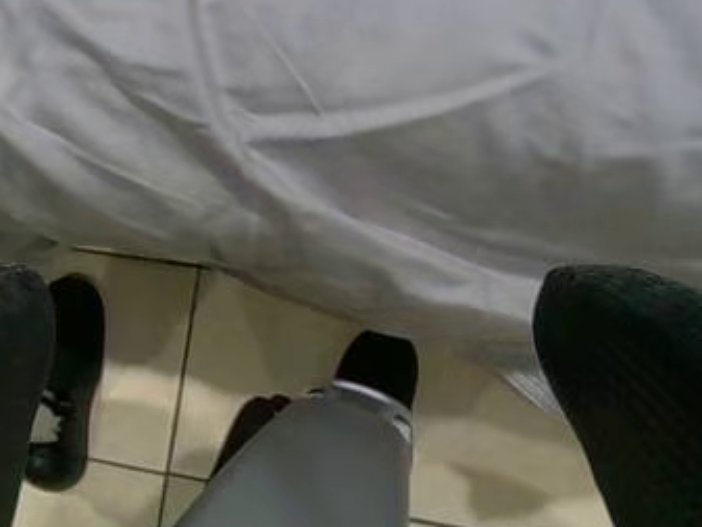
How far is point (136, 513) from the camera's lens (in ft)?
2.40

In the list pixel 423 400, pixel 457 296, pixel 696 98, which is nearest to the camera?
pixel 696 98

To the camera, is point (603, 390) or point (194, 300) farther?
point (194, 300)

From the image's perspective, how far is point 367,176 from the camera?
13.16 inches

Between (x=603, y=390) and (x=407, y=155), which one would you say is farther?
(x=407, y=155)

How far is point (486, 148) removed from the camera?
320 mm

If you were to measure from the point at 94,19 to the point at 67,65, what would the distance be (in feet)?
0.07

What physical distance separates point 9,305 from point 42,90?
0.26 metres

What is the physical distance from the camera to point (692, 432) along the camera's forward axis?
0.08m

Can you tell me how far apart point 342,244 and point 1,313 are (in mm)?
274

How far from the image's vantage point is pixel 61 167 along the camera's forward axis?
1.096 ft

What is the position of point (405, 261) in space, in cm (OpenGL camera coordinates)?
(2.2, 0.1, -36.6)

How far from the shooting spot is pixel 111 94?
0.32 metres

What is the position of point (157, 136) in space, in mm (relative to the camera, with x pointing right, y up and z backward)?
(-77, 50, -325)

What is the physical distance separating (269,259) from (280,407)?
97 mm

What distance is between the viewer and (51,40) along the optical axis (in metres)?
0.31

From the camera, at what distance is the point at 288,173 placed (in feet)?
1.09

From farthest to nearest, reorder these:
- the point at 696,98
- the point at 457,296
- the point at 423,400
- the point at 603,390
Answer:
the point at 423,400 > the point at 457,296 > the point at 696,98 > the point at 603,390

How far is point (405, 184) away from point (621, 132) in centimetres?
8.1

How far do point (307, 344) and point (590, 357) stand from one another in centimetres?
64.0

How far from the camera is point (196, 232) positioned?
1.182 ft

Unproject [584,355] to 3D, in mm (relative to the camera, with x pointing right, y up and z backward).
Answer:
(25, -10, -96)

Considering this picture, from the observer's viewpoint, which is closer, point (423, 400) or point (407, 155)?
point (407, 155)
